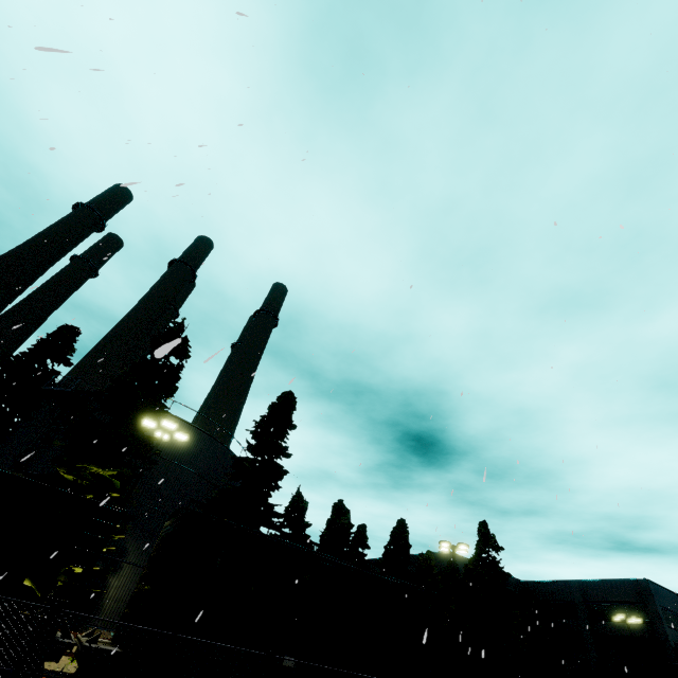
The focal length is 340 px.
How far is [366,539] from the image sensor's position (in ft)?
169

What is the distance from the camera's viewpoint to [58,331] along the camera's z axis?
27797 millimetres

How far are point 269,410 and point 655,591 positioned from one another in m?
52.2

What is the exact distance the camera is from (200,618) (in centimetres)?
972

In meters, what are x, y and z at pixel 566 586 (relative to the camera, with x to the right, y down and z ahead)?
(31.46, 34.25, 46.94)

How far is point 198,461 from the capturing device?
26.2 metres

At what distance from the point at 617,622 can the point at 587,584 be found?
14.6 feet

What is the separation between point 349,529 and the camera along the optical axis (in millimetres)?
42344

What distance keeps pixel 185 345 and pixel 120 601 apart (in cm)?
1578

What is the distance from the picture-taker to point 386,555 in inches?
1496

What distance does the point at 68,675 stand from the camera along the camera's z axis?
39.7 feet

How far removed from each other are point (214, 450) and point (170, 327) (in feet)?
34.6

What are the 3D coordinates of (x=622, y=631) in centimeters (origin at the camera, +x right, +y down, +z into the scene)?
(3372, 3486, 4034)

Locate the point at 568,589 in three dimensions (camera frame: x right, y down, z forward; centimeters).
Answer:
(3152, 3444, 4659)

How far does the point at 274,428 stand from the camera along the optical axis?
87.2 ft

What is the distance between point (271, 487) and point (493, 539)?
2308cm

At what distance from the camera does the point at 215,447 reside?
91.2 ft

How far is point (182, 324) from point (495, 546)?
34.8 meters
